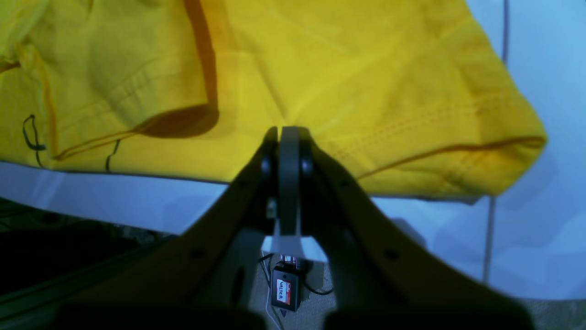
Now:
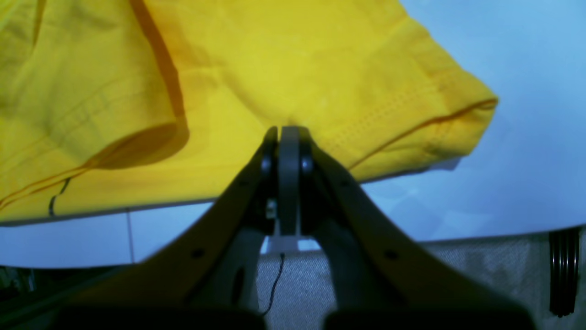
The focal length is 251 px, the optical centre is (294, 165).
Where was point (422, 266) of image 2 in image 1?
on the gripper
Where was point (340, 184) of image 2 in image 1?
on the gripper
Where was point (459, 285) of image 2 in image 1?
on the gripper
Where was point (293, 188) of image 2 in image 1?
on the gripper
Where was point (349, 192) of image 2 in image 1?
on the gripper
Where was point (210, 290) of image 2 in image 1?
on the gripper
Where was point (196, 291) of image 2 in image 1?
on the gripper
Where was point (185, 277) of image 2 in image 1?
on the gripper
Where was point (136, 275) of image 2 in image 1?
on the gripper
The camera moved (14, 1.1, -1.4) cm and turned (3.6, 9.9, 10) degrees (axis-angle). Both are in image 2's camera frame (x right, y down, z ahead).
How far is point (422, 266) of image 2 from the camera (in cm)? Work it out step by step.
Same point in image 1: it moves with the camera, so can't triangulate
Depth by eye ≈ 5.4 cm
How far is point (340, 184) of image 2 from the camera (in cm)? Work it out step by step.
Same point in image 1: it moves with the camera, so can't triangulate
Depth by eye ≈ 8.3 cm
